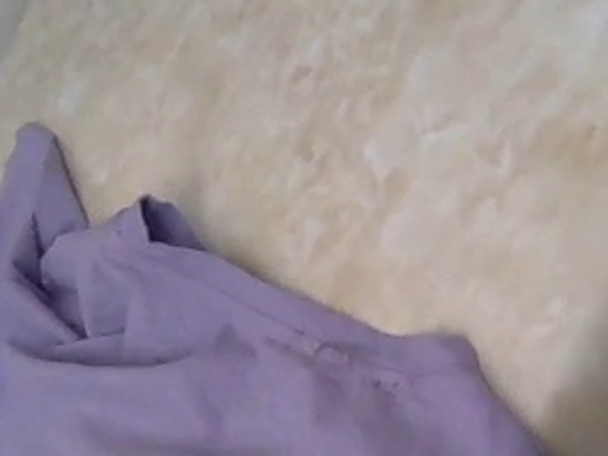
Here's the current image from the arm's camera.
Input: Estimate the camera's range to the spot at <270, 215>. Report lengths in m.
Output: Approximately 0.461 m
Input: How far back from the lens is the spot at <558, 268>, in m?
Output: Approximately 0.336 m
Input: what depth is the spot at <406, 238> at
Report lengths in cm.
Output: Approximately 39.3 cm
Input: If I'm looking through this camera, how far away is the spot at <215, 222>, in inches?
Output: Approximately 19.3 in
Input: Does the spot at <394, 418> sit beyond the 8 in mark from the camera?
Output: Yes
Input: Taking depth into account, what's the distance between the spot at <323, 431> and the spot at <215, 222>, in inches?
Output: Approximately 6.4 in
